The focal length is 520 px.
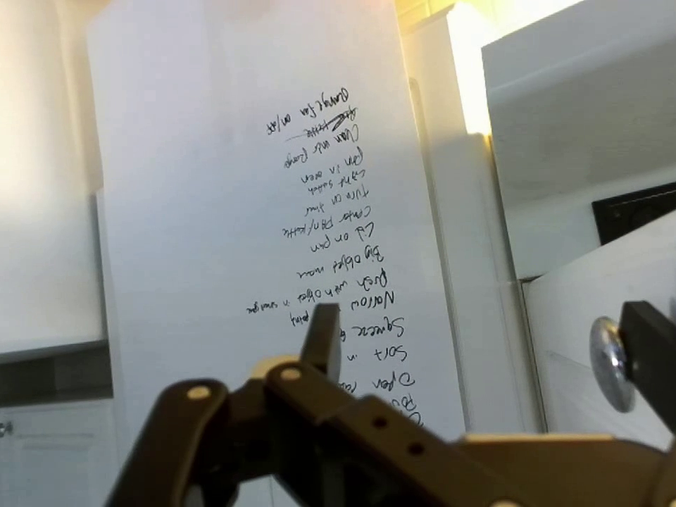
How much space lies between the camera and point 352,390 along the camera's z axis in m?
0.602

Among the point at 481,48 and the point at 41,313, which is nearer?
the point at 481,48

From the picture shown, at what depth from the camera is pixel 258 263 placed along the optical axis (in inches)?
27.39

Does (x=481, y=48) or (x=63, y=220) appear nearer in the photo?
(x=481, y=48)

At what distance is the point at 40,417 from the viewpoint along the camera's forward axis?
1.090 metres

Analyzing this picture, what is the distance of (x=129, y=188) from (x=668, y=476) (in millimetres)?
913

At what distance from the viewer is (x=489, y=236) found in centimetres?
50.3

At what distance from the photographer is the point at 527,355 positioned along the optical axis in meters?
0.480

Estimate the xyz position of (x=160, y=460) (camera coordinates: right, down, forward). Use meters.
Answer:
(-0.030, 0.035, 0.091)

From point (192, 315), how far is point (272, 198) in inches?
9.25

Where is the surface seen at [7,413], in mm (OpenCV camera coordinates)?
(-711, 347, 1186)

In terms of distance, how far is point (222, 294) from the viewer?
29.28 inches

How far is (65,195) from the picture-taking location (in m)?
0.976

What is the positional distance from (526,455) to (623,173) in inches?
15.25

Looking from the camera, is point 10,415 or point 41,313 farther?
point 10,415

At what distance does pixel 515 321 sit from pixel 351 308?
0.636 ft

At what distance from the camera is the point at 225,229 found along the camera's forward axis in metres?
0.737
